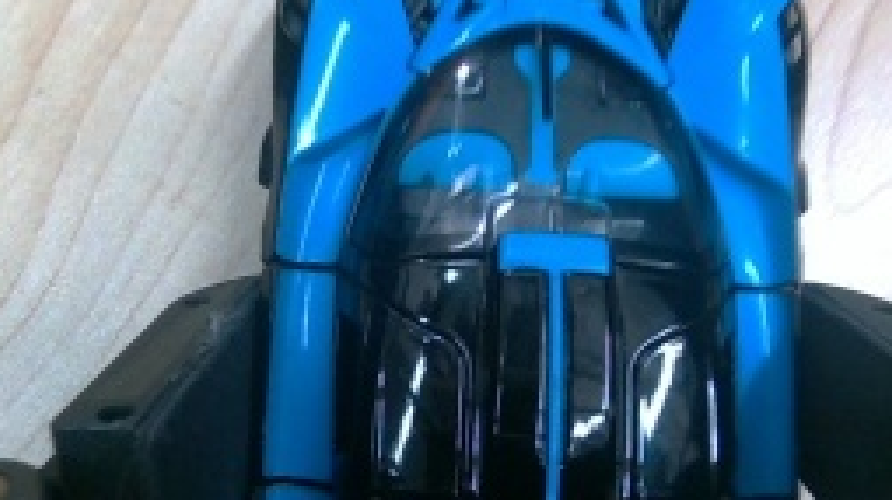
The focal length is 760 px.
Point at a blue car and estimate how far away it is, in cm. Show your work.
Position in the image: (533, 173)
Edges: (271, 306), (796, 300)
Span in pixels = √((796 - 271)² + (306 - 300)²) = 525 px
Real span ≈ 5.7 cm
Depth = focal length · real span / span in pixels = 760 · 5.7 / 525 = 8.3 cm
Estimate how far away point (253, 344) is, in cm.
8.2
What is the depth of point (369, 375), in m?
0.078
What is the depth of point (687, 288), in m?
0.080
